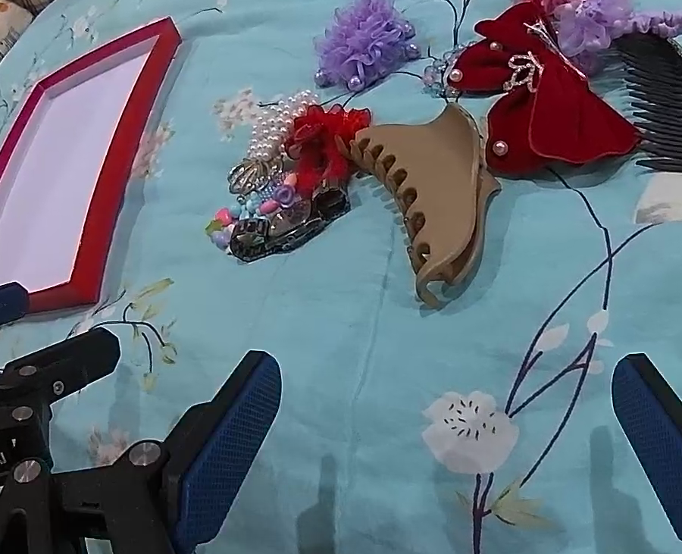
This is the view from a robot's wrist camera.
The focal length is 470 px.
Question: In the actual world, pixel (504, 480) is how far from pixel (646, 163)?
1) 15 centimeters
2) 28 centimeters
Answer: 1

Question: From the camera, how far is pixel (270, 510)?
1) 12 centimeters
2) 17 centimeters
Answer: 2

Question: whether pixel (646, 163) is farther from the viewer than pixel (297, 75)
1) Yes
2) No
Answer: 2

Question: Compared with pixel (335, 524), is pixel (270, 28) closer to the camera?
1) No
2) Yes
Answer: 1

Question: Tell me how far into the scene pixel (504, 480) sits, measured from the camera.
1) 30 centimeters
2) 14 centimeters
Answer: 2

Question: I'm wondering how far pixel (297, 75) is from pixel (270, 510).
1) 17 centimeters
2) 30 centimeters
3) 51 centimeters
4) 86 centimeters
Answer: 2

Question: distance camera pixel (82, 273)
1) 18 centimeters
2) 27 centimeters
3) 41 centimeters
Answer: 2

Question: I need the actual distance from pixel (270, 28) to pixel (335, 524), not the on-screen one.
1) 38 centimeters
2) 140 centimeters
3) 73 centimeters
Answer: 1

